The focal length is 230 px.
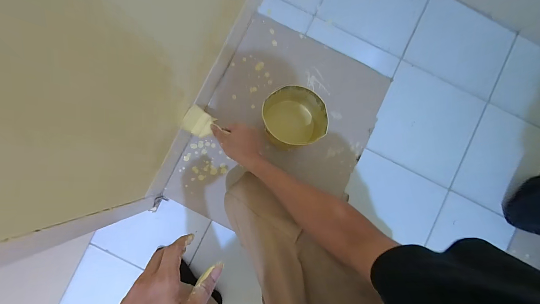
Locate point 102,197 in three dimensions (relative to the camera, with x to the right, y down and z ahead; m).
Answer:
(-0.315, 0.086, 0.430)

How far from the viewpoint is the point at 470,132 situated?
0.72m

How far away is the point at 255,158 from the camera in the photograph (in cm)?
45.7

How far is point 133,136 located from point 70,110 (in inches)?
4.39

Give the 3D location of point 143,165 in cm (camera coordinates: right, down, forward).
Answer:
(-27.4, 2.9, 49.7)

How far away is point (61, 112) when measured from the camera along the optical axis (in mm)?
353

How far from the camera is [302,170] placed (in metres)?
0.69

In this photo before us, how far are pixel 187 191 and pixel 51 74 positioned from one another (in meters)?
0.41

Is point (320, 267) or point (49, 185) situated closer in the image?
point (49, 185)

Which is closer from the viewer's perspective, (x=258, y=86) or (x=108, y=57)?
(x=108, y=57)

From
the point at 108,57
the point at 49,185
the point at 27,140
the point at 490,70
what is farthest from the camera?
the point at 490,70

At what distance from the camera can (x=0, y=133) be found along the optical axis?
28.0 centimetres

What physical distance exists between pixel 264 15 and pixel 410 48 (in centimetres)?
66.6

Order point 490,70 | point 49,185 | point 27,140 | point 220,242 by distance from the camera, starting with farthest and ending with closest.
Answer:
point 490,70, point 220,242, point 49,185, point 27,140

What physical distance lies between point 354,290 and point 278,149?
0.40 m

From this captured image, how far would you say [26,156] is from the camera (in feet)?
1.02

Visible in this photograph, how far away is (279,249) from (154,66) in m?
0.45

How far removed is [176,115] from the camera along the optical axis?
52.0 centimetres

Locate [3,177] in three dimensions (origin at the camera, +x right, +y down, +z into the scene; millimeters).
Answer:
(-332, 31, 286)

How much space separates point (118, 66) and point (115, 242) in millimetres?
523

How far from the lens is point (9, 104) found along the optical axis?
0.951 ft

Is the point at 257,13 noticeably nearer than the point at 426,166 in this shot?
Yes

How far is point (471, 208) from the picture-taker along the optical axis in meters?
0.71
